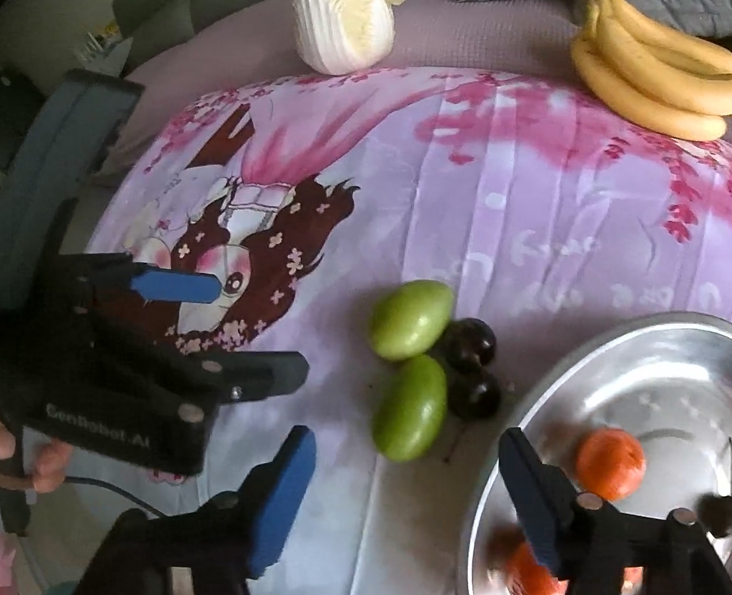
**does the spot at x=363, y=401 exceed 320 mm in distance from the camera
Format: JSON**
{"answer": false}

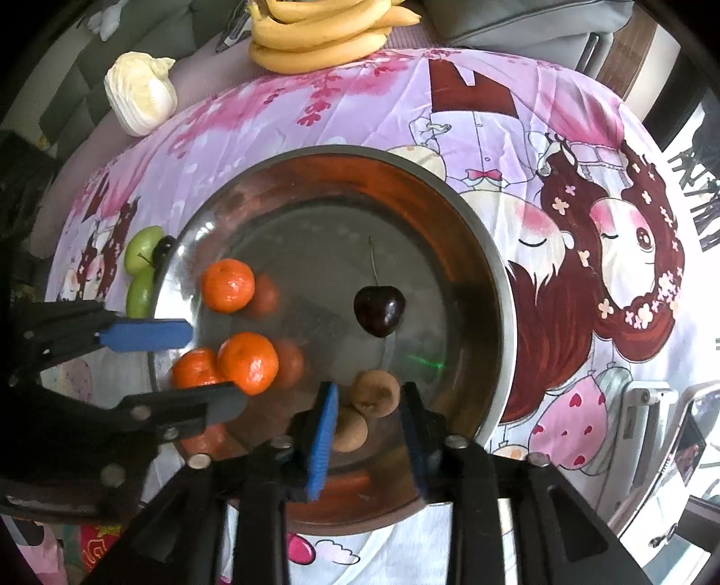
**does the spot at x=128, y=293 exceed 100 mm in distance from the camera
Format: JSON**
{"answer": true}

